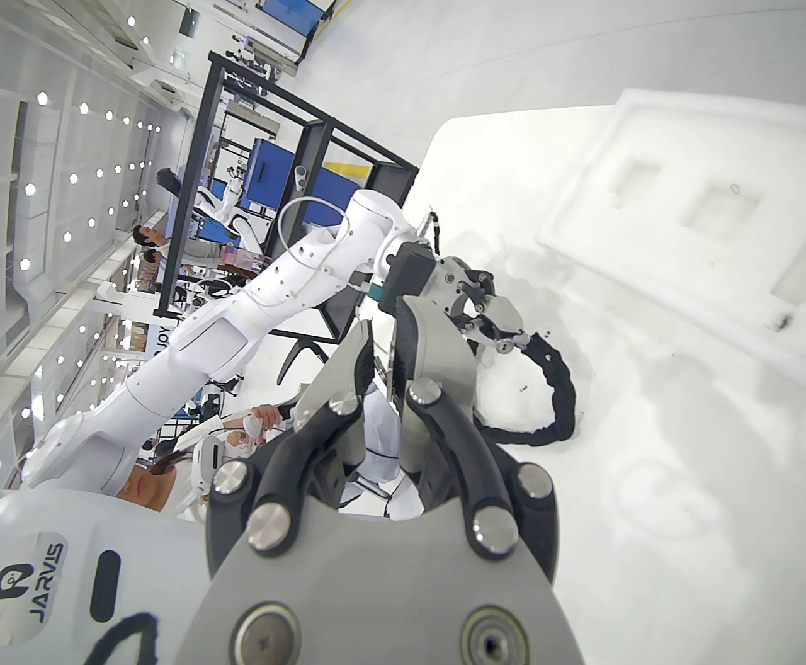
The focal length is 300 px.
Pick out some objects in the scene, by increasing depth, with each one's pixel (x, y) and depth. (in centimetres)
- black metal frame: [391, 175]; 123.5 cm
- blue panel: [270, 164]; 191.7 cm

